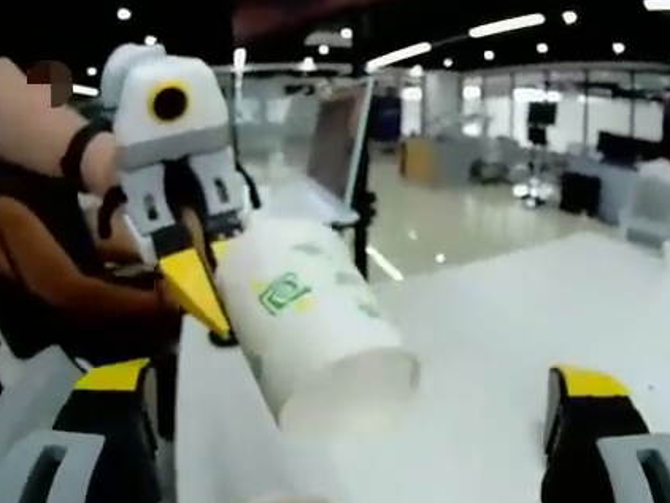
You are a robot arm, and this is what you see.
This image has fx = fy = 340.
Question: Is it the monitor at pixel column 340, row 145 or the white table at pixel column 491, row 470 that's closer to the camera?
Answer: the white table

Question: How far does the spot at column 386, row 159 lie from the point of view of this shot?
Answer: approximately 212.4 inches

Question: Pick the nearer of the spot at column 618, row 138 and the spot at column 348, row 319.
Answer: the spot at column 348, row 319

